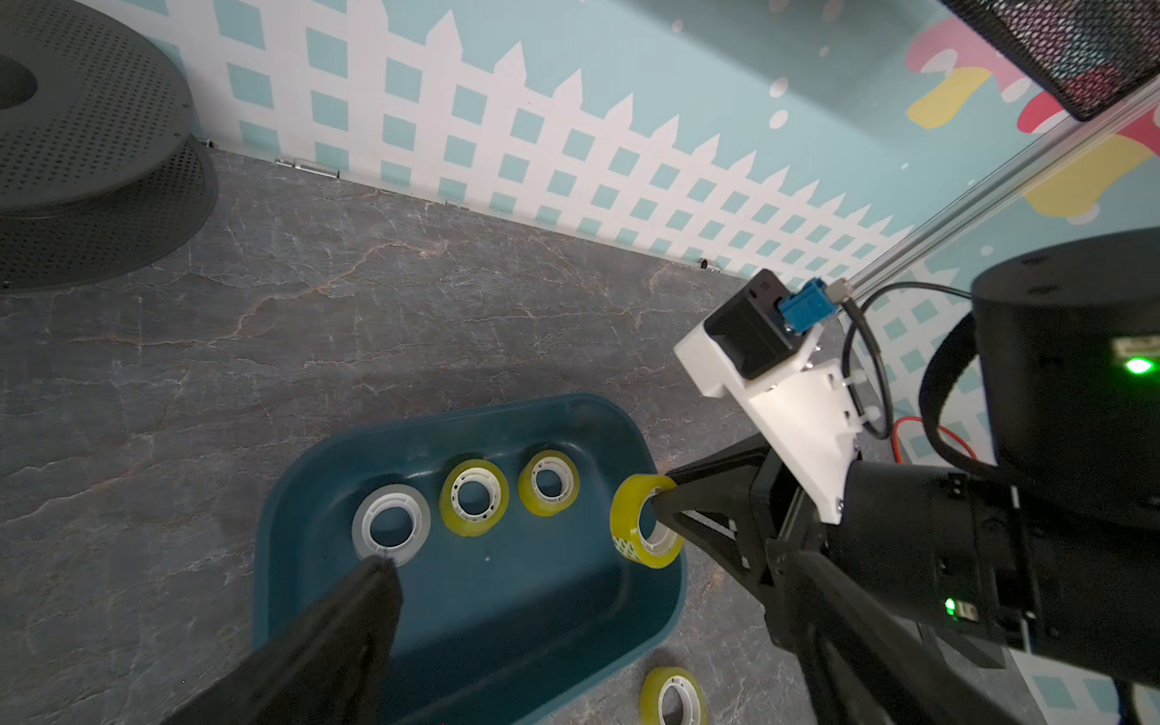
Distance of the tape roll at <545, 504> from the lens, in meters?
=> approximately 0.313 meters
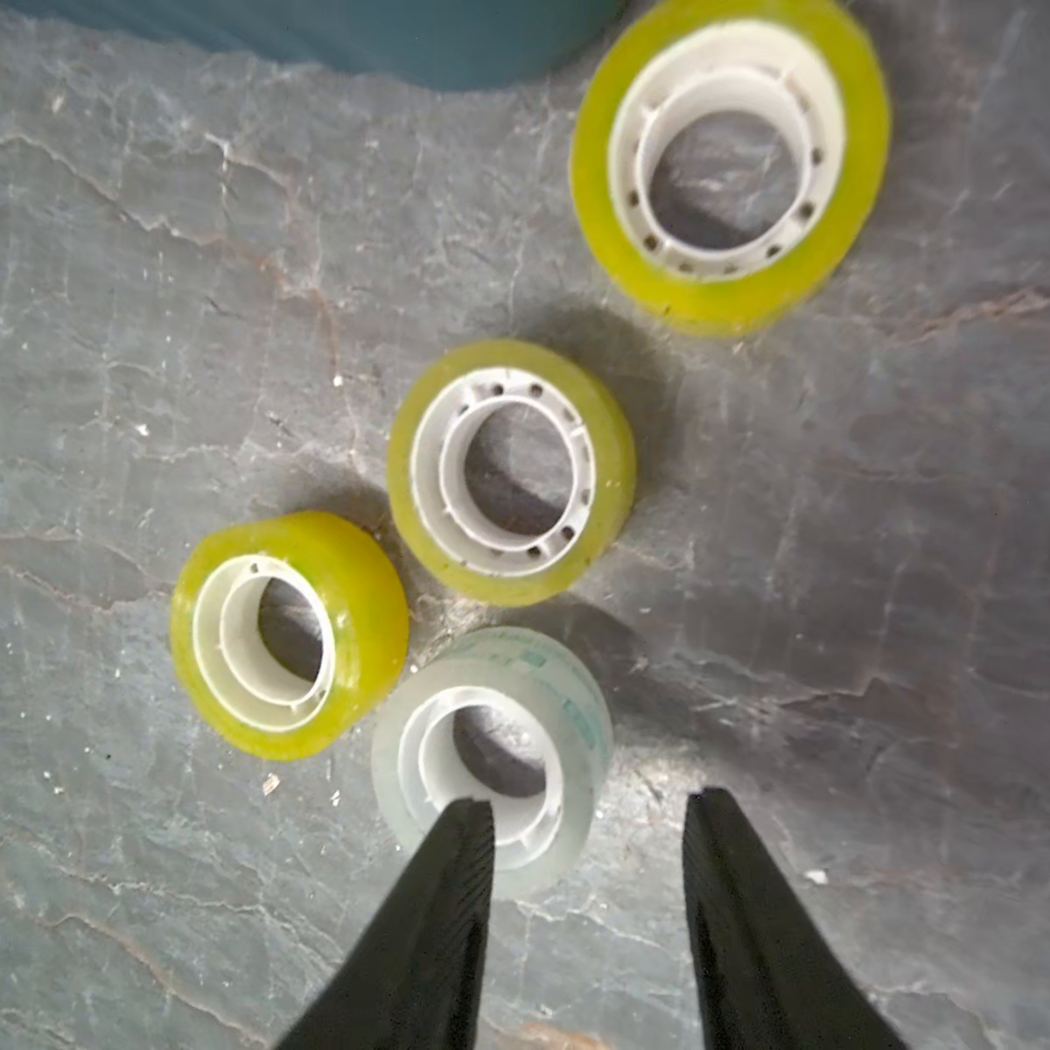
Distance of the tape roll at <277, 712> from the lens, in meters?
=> approximately 0.128 meters
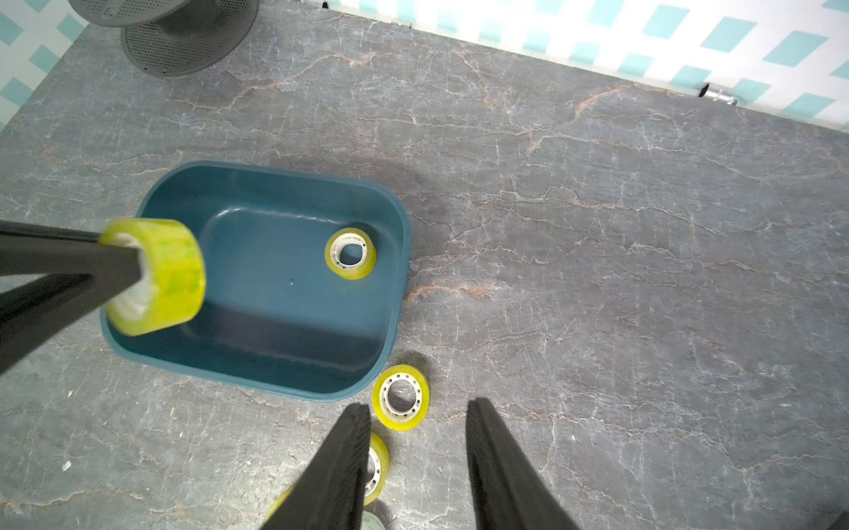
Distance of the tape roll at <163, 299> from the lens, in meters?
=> approximately 0.126 meters
